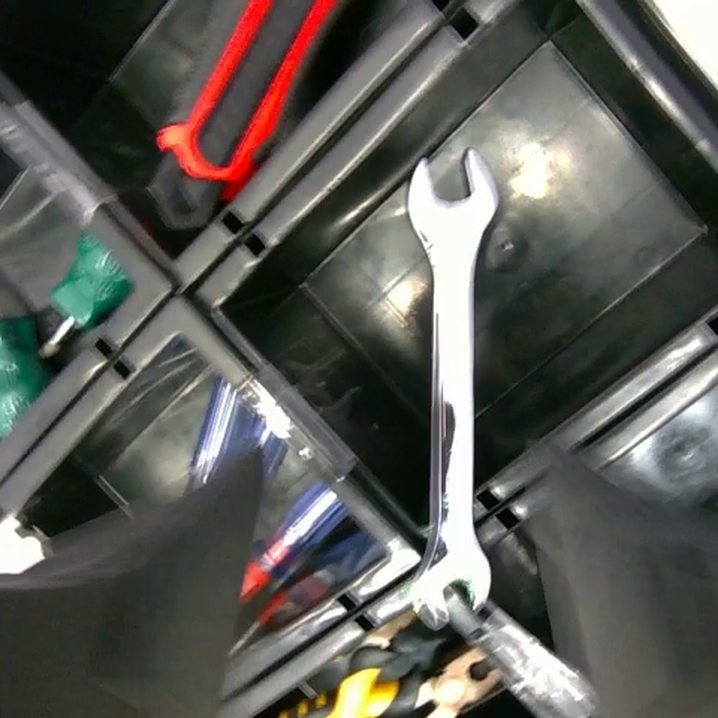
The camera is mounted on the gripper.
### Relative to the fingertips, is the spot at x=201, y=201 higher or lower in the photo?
higher

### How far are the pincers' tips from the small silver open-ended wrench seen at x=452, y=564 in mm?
67mm

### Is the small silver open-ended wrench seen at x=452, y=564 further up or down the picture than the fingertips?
down

